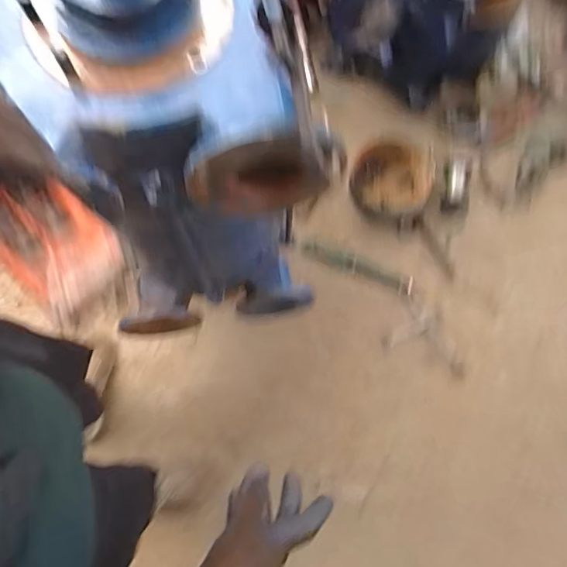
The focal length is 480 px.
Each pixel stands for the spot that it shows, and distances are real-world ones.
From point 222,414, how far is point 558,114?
1495 mm

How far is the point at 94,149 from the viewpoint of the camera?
0.563 metres

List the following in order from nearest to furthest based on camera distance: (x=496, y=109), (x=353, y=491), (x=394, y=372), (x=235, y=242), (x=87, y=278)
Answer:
(x=87, y=278) < (x=235, y=242) < (x=353, y=491) < (x=394, y=372) < (x=496, y=109)

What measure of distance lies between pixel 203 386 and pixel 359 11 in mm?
1161

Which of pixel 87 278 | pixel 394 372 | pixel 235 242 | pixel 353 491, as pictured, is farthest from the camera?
pixel 394 372

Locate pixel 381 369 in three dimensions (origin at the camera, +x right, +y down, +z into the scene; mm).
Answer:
(288, 252, 1411)

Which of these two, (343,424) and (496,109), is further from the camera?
(496,109)

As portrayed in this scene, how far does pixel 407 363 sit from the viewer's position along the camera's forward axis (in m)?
1.408

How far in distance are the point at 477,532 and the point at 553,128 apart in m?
1.307

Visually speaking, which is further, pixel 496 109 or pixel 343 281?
pixel 496 109

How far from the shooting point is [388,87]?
1642 millimetres

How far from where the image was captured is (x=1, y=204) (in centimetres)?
35.0

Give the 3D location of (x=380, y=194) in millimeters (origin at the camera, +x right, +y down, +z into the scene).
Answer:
(310, -285, 1528)

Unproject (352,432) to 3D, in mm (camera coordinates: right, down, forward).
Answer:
(194, 418, 1345)

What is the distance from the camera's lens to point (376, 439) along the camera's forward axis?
4.400ft

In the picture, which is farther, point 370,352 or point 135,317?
point 370,352

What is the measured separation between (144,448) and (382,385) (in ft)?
2.267

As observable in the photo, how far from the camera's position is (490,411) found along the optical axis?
4.349 feet

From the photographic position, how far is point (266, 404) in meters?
1.362

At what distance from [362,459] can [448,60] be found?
1.273 m

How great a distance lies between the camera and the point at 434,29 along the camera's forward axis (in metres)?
1.440

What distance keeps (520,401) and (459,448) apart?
21.2cm

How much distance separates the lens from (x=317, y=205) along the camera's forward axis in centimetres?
153.8
